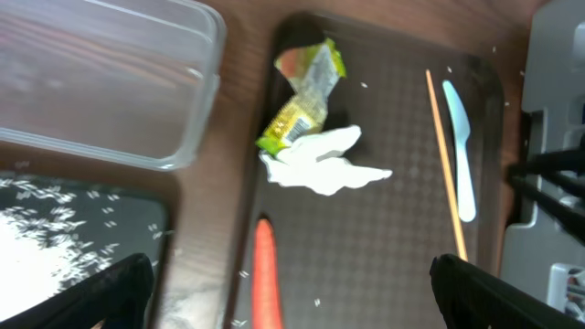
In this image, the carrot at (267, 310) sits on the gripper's left.
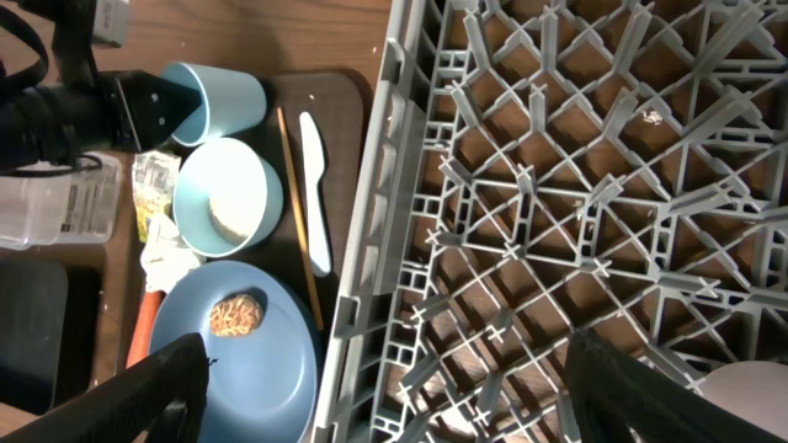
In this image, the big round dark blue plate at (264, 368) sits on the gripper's left.
